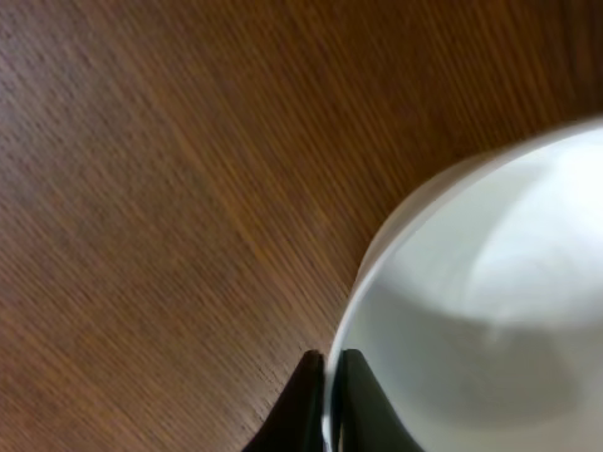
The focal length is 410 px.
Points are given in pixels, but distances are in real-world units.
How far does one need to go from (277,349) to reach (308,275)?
0.028 m

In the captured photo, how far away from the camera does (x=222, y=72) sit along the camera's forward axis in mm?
109

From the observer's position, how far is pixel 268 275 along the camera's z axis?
0.411 feet

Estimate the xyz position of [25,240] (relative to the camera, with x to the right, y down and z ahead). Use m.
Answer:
(-0.080, 0.004, 0.125)

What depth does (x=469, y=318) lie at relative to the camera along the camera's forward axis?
0.412 feet

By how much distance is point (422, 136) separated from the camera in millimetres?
111

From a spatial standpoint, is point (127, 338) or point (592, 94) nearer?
point (592, 94)

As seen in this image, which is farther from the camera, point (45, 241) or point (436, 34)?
point (45, 241)

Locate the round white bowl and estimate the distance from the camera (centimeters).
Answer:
(562, 276), 12.0 centimeters

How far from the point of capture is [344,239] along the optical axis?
0.121 meters

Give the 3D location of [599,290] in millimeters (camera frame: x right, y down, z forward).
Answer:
(95, 21, 121)

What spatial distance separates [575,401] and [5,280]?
0.610 feet

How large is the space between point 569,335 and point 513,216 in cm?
5.0

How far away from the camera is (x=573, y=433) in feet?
0.420

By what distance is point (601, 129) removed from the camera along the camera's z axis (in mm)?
101

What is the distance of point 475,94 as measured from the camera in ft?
0.352

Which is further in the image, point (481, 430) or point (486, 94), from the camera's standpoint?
point (481, 430)

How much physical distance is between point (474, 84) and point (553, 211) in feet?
0.141
